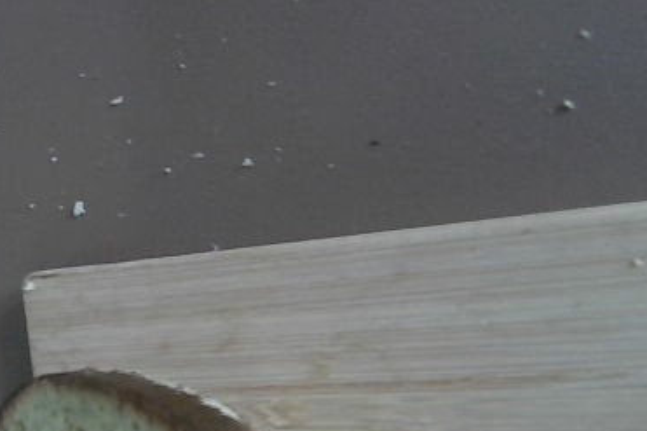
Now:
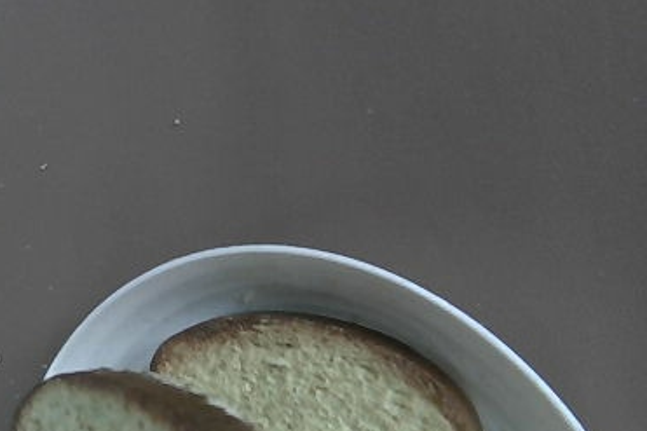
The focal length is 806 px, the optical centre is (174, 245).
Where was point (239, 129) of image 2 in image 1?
out of view
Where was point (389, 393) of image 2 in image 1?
out of view
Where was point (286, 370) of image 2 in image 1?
out of view
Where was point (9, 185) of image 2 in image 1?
out of view
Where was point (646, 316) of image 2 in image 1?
out of view
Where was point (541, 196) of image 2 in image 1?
out of view
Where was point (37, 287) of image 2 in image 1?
out of view
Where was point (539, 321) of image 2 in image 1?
out of view
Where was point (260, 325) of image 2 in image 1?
out of view
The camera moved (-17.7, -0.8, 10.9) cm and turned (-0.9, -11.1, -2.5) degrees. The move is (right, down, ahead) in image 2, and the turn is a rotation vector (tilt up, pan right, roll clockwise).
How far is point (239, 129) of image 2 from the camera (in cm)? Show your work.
Same point in image 1: out of view, so can't triangulate
Depth ≈ 26.6 cm
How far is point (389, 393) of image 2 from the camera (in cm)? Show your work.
Same point in image 1: out of view, so can't triangulate
Depth ≈ 22.0 cm
